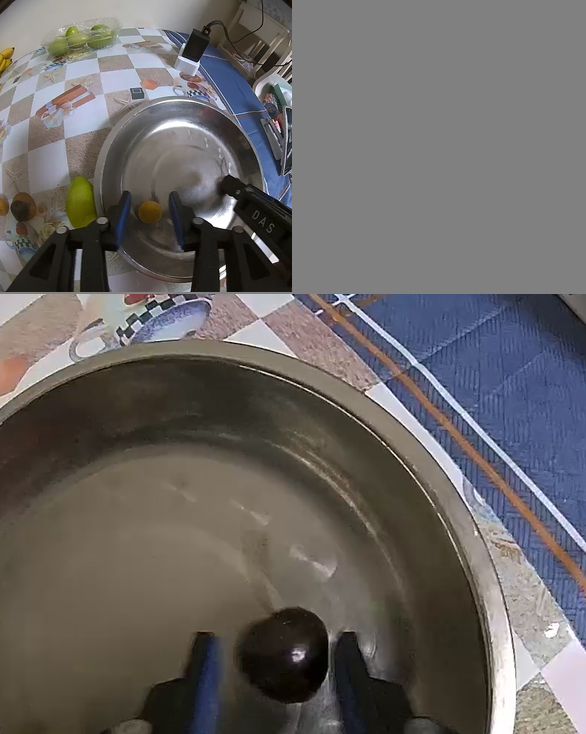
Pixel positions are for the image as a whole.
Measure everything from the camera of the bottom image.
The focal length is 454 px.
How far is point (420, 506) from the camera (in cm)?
12.8
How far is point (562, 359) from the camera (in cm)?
16.6
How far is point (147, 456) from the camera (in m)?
0.175
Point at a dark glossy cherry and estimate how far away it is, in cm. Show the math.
Location: (283, 663)
Edges: (236, 655), (329, 655)
Size in pixels = 329 - 236 = 93 px
Real size ~ 2.5 cm
Distance = focal length * real size / size in pixels = 454 * 2.5 / 93 = 12.2 cm
